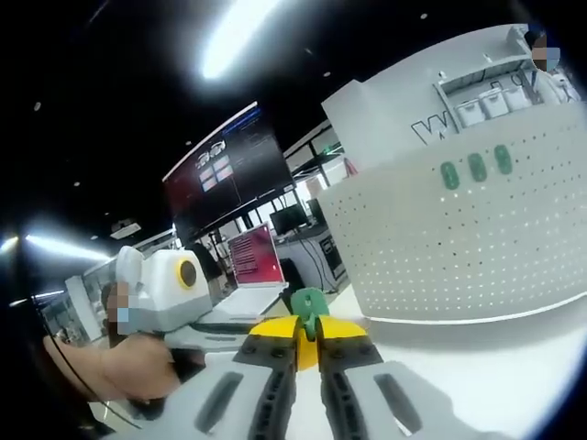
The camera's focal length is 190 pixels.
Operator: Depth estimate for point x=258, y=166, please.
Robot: 60.9 cm from the camera.
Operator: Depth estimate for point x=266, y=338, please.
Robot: 7.5 cm from the camera.
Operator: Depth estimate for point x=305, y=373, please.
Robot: 36.4 cm from the camera.
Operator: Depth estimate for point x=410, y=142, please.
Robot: 225.1 cm from the camera.
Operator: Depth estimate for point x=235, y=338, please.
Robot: 11.8 cm from the camera.
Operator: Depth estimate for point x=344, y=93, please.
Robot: 246.8 cm from the camera.
